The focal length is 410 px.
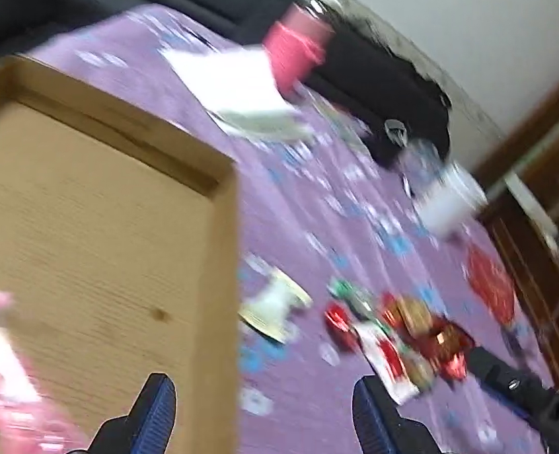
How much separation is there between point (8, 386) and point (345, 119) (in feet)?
2.408

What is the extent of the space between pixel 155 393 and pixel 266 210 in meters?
0.293

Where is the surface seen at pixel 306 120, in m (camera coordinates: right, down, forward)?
(0.042, -0.169, 0.630)

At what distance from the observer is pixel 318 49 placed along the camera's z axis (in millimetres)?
590

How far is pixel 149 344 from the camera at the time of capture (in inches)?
8.19

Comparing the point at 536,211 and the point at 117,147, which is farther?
the point at 536,211

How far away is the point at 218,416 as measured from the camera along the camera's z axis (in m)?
0.180

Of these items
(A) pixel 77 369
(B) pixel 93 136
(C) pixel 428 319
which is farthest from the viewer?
(C) pixel 428 319

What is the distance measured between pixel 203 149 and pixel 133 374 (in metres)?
0.187

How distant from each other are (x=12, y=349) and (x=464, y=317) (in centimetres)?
53.2

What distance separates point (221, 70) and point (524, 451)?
0.645 metres

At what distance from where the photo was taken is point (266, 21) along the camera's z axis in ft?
4.614

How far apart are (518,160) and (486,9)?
746 millimetres

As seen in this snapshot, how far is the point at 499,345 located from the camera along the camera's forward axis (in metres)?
0.541

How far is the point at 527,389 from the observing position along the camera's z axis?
7.36 inches

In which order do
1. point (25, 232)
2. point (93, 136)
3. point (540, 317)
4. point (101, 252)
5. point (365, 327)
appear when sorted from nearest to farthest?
point (25, 232), point (101, 252), point (93, 136), point (365, 327), point (540, 317)

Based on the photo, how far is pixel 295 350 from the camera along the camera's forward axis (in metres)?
0.281

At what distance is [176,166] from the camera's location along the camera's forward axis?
0.320 m

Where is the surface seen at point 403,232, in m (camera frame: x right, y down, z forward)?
(0.163, 0.005, 0.521)

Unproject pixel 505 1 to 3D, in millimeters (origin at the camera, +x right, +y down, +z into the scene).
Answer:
(1068, -1122, 1521)

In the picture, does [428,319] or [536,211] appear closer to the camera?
[428,319]

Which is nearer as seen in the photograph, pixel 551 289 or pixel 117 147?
pixel 117 147

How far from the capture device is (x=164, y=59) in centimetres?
49.5
